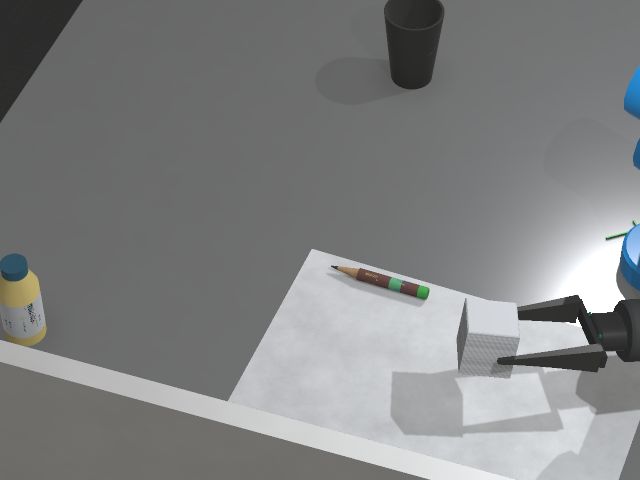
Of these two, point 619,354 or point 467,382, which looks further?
point 467,382

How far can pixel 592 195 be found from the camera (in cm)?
224.4

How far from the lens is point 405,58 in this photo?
2.333 metres

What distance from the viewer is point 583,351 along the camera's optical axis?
72.67 inches

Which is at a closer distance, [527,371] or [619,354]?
[619,354]

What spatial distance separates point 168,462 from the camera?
1431 millimetres

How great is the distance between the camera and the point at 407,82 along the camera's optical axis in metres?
2.368

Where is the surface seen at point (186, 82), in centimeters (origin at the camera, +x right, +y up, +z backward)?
(-17.3, 20.5, -238.8)

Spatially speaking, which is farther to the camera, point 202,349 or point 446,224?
point 446,224

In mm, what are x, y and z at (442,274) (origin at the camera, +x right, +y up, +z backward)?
(144, -40, -2156)

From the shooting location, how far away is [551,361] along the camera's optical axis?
184.7 centimetres

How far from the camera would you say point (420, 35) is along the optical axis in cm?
229.8

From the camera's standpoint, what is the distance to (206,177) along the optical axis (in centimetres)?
226.8

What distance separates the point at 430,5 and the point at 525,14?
0.193m

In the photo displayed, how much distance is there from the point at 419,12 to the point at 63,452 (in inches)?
41.49

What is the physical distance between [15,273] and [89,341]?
13.3 cm

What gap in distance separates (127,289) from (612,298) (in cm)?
56.3
